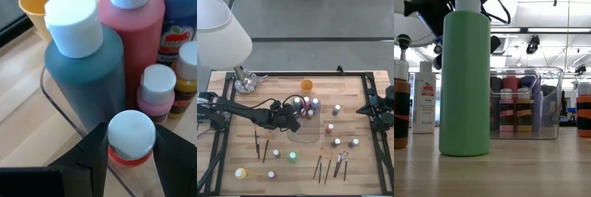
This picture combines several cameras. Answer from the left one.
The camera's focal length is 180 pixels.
the white cap @ x=131, y=138, width
(A) 0.2 cm
(B) 1.1 cm
(C) 0.5 cm
(D) 2.5 cm
Answer: D
Range to the white cap @ x=131, y=138?
(A) 68.3 cm
(B) 9.4 cm
(C) 18.2 cm
(D) 35.2 cm
Answer: B
